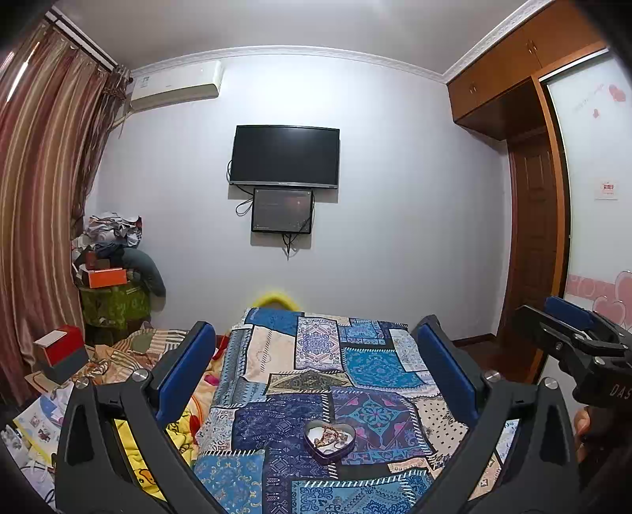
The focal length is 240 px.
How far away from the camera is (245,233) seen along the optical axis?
1625 mm

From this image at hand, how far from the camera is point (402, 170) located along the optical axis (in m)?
1.683

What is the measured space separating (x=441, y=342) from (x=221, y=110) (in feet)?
6.533

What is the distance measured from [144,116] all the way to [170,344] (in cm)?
187.8

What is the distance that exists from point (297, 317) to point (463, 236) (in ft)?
5.183

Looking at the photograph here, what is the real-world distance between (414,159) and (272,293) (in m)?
1.483

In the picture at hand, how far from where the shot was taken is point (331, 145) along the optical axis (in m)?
1.550

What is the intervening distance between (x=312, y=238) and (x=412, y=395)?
4.147 ft

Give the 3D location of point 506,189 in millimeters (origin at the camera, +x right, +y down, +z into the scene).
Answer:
(1852, -635, 1775)

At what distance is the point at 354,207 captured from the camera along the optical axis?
1676 millimetres

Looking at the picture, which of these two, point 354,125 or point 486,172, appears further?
point 486,172

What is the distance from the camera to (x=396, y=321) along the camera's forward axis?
1794 mm

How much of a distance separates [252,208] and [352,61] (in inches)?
59.73

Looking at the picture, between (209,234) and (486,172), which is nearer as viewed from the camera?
(209,234)

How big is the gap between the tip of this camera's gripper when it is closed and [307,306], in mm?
1621

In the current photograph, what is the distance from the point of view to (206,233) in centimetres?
159.7

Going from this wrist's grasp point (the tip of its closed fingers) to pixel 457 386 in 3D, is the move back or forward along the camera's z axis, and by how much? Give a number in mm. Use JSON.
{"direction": "back", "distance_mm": 56}

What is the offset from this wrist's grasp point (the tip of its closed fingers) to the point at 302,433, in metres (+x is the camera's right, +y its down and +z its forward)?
(-0.029, 0.329, 0.265)

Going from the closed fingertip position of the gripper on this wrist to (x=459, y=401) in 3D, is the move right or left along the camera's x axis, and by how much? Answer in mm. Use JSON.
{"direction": "right", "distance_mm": 56}

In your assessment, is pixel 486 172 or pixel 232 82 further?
pixel 486 172

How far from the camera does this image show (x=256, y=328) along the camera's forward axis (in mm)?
863

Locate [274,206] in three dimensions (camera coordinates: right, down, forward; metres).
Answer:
(-0.277, -0.316, 1.551)

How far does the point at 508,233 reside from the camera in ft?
5.854

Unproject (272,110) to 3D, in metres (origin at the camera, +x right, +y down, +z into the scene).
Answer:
(-0.332, -1.068, 1.555)

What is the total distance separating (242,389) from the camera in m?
0.538
